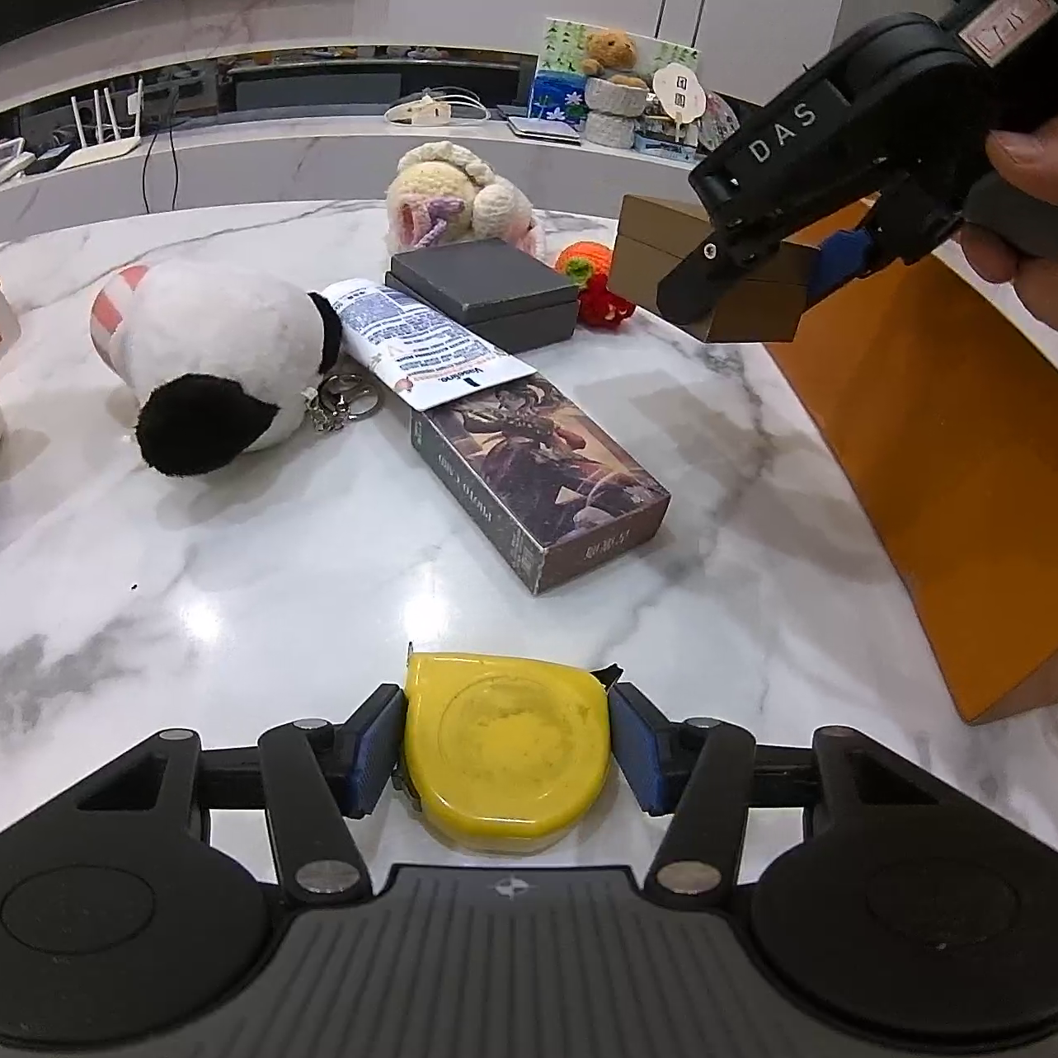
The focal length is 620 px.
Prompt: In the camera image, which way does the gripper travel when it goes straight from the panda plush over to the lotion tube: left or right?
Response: right

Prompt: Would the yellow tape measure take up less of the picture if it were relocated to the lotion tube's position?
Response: yes

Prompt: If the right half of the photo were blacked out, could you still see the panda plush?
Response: yes

